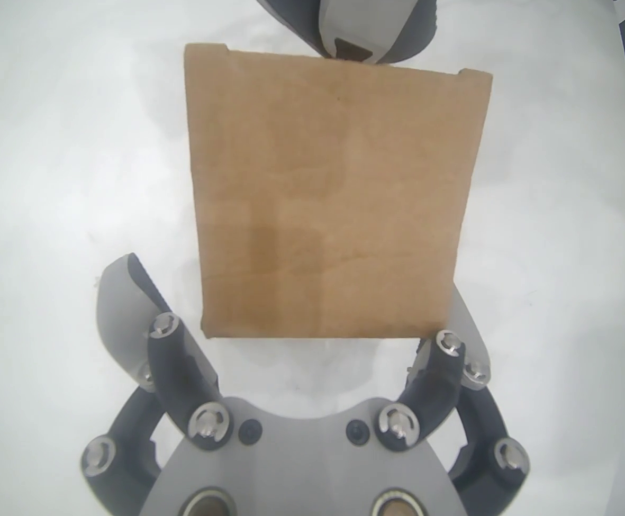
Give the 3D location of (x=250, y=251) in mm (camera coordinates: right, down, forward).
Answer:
(-18, -2, 72)

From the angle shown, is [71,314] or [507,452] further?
[71,314]

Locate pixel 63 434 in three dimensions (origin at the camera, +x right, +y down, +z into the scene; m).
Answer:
(-0.160, 0.113, 0.145)

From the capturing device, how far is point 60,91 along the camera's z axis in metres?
0.148

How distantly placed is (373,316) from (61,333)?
0.191 meters

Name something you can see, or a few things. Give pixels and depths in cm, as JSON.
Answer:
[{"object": "carton", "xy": [333, 189], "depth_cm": 7.0}]

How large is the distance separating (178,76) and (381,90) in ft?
0.520

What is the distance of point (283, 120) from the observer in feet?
0.209

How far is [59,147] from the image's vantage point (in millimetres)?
148

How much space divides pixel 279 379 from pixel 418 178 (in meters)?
0.143

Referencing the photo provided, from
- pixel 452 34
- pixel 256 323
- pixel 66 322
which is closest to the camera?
pixel 256 323

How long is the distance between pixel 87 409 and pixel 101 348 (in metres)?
0.041

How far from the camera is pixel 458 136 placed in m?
0.070

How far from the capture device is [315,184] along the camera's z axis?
0.069 m

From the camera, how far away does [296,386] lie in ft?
0.526

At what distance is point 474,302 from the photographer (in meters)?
0.175

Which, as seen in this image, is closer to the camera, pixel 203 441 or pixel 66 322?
pixel 203 441

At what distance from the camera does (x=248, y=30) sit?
161mm
